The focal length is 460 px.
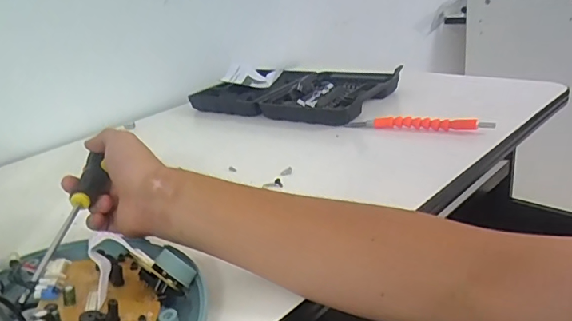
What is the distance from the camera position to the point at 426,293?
0.31 meters

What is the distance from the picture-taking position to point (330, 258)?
32.4 cm

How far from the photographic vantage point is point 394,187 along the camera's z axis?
2.239 ft

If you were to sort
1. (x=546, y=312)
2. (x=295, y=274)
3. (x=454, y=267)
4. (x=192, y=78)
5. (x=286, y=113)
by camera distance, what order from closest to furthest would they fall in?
(x=546, y=312), (x=454, y=267), (x=295, y=274), (x=286, y=113), (x=192, y=78)

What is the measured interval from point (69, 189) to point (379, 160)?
41.3cm

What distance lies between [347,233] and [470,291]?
0.289ft

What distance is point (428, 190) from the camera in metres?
0.67

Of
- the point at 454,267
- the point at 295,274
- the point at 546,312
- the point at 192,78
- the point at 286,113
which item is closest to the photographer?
the point at 546,312

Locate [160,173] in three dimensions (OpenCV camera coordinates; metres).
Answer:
(-0.103, 0.011, 0.376)

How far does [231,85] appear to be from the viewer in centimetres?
82.1

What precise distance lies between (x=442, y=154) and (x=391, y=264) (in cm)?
34.1

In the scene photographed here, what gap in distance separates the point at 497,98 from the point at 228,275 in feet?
2.05

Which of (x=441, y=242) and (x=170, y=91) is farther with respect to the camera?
(x=170, y=91)

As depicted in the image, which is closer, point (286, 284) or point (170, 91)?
point (286, 284)

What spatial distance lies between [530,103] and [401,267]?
63.1 cm

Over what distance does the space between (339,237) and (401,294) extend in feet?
0.19

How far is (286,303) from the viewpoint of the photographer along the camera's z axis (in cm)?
34.6

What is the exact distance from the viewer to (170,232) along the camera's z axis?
368mm

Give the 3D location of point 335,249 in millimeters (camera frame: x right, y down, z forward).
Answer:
(35, 63, 321)

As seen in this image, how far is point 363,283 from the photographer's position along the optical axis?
32.1cm

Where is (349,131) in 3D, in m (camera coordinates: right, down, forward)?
(0.091, -0.042, 0.652)

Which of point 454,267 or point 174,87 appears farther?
point 174,87

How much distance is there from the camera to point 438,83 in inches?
33.38
